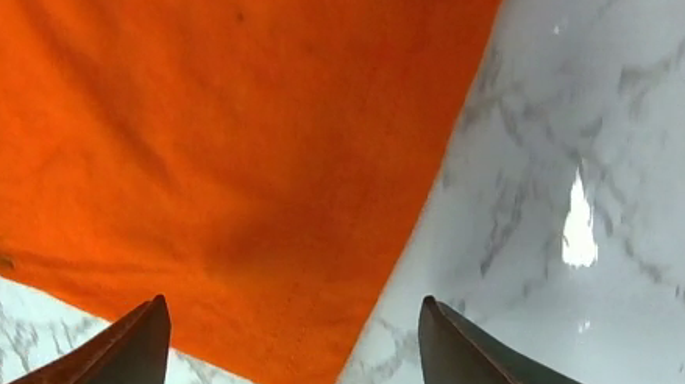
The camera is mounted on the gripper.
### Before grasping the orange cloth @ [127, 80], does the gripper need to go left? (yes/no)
yes

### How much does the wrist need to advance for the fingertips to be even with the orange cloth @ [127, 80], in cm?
Around 4.7 cm to go.

